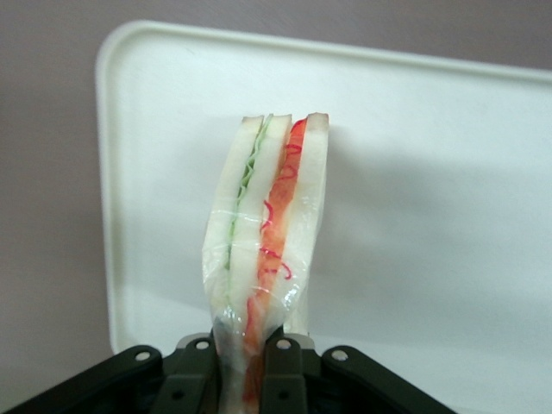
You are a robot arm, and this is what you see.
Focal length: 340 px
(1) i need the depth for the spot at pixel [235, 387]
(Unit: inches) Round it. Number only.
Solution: 5
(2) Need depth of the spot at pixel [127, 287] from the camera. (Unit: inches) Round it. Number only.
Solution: 10
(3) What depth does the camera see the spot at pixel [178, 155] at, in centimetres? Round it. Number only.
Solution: 22
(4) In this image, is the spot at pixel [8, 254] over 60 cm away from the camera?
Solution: Nope.
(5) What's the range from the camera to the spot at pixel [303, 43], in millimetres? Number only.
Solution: 192
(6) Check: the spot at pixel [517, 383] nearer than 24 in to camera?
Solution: Yep.
